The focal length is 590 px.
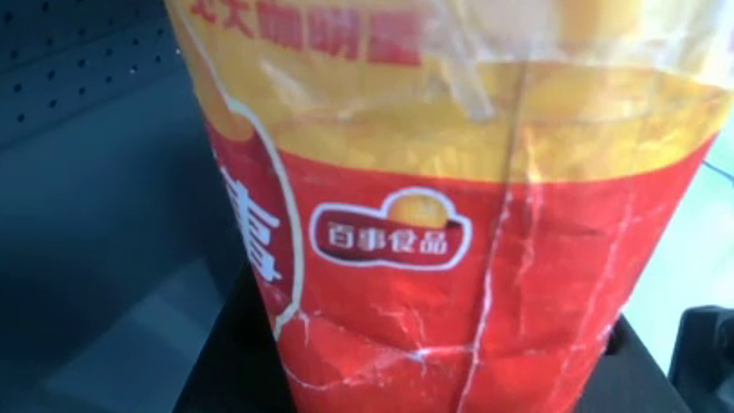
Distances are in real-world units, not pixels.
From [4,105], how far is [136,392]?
184 mm

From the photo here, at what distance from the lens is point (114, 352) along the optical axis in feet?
0.965

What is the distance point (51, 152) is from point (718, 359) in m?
0.529

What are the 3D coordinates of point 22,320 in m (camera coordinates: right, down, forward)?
(-0.171, 0.056, 0.288)

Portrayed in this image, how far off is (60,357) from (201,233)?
4.48 inches

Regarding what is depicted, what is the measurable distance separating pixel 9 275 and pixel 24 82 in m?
0.115

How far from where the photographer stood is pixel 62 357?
0.925 feet

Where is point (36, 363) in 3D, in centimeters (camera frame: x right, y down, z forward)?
(-15.7, 7.5, 27.6)

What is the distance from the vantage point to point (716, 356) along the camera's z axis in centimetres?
48.9

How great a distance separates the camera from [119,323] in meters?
0.306

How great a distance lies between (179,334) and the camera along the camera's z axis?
1.034 ft

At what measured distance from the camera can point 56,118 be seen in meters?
0.372

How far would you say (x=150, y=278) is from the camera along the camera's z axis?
333 mm

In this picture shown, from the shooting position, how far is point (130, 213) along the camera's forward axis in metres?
0.359

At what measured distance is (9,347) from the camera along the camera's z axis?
27.7cm

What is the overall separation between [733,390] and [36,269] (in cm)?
50.2

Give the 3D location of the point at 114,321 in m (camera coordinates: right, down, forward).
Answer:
(-0.132, 0.061, 0.306)
